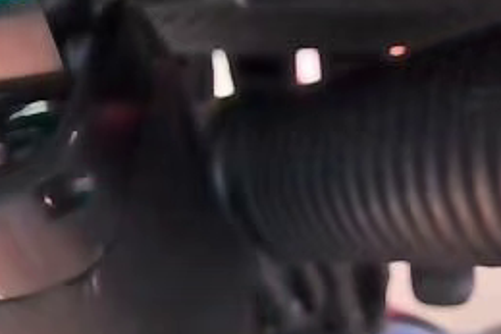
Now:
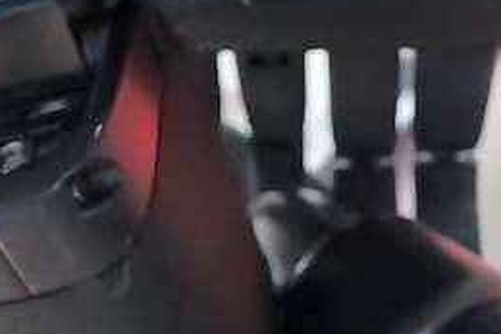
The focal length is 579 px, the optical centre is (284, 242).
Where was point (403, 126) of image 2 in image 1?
hidden
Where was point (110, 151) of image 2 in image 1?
moved
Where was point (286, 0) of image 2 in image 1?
on the gripper
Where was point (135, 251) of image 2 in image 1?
on the gripper
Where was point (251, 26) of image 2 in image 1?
on the gripper
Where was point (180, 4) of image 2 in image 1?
on the gripper
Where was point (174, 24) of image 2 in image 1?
on the gripper
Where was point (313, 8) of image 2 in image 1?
on the gripper
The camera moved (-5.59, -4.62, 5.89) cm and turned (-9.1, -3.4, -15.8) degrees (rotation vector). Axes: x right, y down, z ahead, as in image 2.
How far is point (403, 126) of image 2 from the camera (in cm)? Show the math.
Same point in image 1: hidden, so can't triangulate
Estimated depth ≈ 12.8 cm
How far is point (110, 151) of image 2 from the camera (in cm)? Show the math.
Same point in image 1: it moved, so can't triangulate
Estimated depth ≈ 5.7 cm
